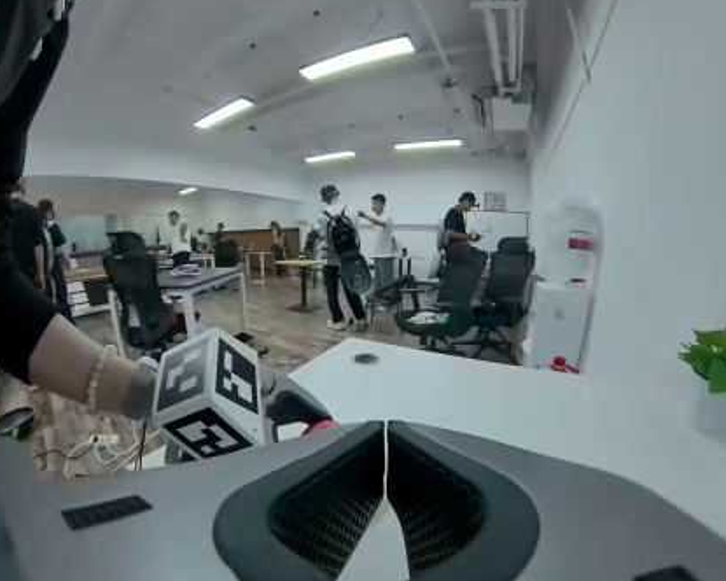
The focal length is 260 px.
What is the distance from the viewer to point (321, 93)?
3.513 m

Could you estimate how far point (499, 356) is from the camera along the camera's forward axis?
2.251 m

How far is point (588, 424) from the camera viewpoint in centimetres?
33.1

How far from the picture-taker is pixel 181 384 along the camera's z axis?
17.8cm

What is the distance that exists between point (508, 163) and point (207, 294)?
259.47 inches

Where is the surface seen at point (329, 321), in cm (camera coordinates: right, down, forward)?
(-43.0, 39.3, 337.5)

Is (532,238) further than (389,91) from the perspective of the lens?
Yes

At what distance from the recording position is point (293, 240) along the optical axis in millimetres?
5074

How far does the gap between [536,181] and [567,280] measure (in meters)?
3.397

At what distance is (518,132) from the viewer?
3.885 meters

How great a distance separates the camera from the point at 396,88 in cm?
327.3

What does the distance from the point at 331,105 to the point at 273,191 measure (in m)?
2.108

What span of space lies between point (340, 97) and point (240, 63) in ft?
5.107

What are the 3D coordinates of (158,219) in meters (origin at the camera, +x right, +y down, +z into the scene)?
(-4.492, -1.507, 4.977)

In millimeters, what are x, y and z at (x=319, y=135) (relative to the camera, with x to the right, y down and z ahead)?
(-940, -3116, 4874)

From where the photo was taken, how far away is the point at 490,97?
8.494 ft

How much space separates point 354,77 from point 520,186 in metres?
3.858

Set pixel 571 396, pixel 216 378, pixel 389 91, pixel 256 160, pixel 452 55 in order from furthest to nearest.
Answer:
pixel 256 160 → pixel 389 91 → pixel 452 55 → pixel 571 396 → pixel 216 378

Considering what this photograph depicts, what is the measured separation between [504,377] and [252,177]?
5527 mm

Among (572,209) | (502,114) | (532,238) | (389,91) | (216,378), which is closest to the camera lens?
(216,378)

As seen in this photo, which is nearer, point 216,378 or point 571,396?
point 216,378

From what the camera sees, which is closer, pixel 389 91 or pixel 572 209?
pixel 572 209

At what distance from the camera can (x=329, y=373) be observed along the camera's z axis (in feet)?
1.871
